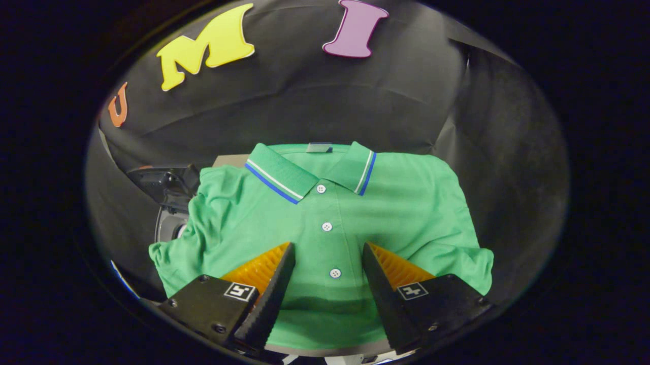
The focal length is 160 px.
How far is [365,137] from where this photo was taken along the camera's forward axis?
0.581m

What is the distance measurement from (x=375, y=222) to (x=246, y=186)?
0.146 m

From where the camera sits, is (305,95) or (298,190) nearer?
(298,190)

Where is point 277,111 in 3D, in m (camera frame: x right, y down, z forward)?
(-0.176, -0.283, 0.479)

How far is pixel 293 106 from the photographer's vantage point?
0.471 metres

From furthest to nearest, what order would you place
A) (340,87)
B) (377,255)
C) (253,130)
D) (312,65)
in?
1. (253,130)
2. (340,87)
3. (312,65)
4. (377,255)

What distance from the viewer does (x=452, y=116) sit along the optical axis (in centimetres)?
38.3

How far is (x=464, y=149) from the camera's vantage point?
1.250ft

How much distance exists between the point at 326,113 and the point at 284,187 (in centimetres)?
44.5

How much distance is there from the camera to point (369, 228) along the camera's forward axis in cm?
14.1

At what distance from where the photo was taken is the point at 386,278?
0.268ft

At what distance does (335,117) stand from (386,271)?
543 millimetres

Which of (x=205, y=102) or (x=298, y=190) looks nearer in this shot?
(x=298, y=190)

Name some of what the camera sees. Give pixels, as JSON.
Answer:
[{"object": "green polo shirt", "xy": [325, 212]}]

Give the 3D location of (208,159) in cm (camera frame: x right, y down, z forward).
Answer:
(-55.4, -13.4, 58.6)

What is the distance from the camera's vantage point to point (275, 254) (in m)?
0.112

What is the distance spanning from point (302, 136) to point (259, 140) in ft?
0.552

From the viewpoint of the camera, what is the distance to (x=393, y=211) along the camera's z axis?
0.495 feet
